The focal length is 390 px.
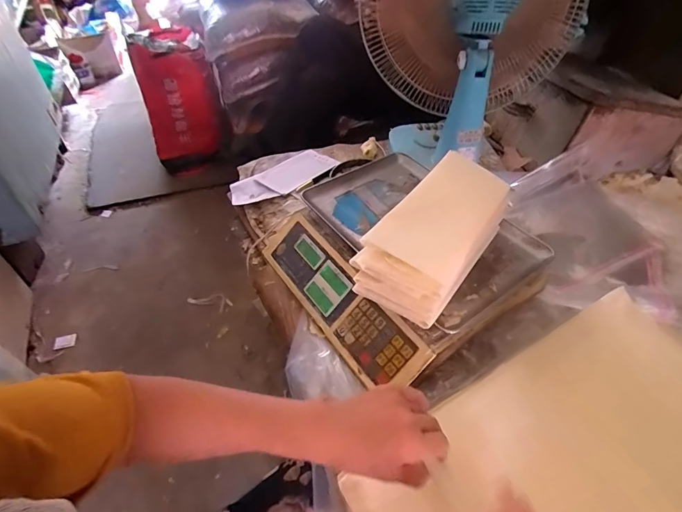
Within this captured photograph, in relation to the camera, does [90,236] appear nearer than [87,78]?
Yes

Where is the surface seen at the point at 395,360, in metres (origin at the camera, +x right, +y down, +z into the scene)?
(0.070, 0.134, 0.508)

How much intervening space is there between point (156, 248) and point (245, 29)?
2.755 feet

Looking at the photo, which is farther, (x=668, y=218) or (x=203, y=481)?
(x=203, y=481)

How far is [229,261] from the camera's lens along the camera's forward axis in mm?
1289

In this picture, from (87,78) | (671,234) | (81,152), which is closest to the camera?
(671,234)

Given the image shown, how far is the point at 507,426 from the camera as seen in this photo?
17.89 inches

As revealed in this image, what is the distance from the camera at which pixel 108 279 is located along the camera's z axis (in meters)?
1.211

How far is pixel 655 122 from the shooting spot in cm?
77.0

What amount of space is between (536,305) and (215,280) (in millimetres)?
971

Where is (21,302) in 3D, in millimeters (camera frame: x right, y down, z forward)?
(-905, 131, 1113)

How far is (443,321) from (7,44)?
1.721 m

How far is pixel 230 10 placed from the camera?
4.349 feet

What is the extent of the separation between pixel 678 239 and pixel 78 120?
2490 millimetres

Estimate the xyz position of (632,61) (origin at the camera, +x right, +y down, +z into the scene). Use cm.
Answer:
(93.8, -62.6, 126.7)

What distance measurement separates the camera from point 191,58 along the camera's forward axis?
1.441 meters

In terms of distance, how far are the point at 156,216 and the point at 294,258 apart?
3.542 ft

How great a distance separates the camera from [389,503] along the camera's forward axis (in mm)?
424

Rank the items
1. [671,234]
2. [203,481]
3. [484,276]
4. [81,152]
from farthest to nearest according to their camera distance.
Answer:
[81,152] > [203,481] > [671,234] > [484,276]

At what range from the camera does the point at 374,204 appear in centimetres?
65.1

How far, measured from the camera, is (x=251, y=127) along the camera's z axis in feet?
5.054

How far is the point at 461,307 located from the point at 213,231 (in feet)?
3.821

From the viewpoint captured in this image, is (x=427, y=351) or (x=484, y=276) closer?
(x=427, y=351)
